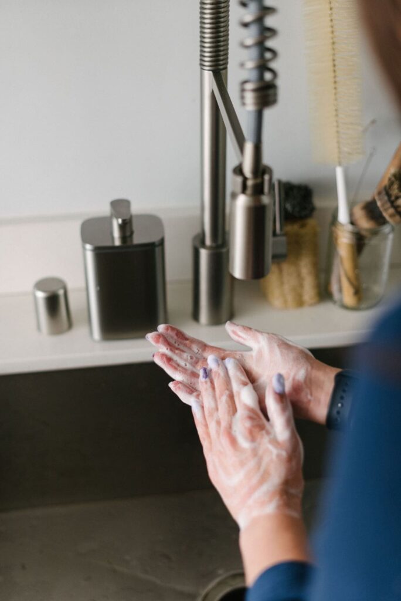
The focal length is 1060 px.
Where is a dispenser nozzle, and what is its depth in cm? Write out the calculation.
Location: (121, 220)
Endpoints: (120, 198), (122, 243)
Span in pixels = √((122 − 120)² + (243 − 198)²) = 45 px
True span ≈ 4.7 cm
Distance = focal length × true span ÷ span in pixels = 1060 × 4.7 ÷ 45 = 110.7 cm
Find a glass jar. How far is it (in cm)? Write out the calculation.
Location: (357, 264)
Endpoints: (354, 309), (361, 228)
Span in pixels = √((361 − 354)² + (309 − 228)²) = 81 px
True span ≈ 9.1 cm
Distance = focal length × true span ÷ span in pixels = 1060 × 9.1 ÷ 81 = 119.1 cm
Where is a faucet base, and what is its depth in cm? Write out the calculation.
Location: (211, 284)
Endpoints: (199, 233), (214, 325)
Span in pixels = √((214 − 199)² + (325 − 233)²) = 93 px
True span ≈ 10.2 cm
Distance = focal length × true span ÷ span in pixels = 1060 × 10.2 ÷ 93 = 116.3 cm
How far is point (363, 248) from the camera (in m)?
1.18
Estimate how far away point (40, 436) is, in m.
1.19
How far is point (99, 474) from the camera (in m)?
1.24
